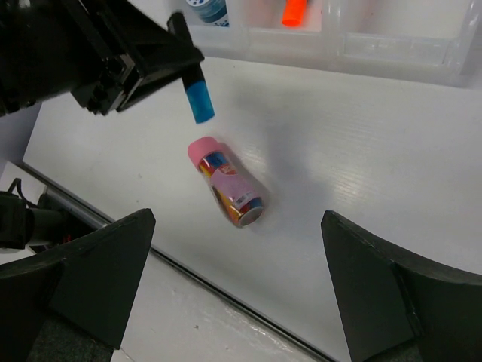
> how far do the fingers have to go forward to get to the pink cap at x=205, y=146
For the fingertips to be even with the pink cap at x=205, y=146, the arm must advance 18.4 cm.
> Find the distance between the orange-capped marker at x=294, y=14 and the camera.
Seen from the camera, the orange-capped marker at x=294, y=14 lies at a depth of 36.1 cm.
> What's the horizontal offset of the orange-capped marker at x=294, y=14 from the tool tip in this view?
Taken left-right from the claw, the orange-capped marker at x=294, y=14 is located 6.1 cm right.
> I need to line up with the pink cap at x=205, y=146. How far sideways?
Measured left/right from the fingertips, the pink cap at x=205, y=146 sits 4.8 cm left.
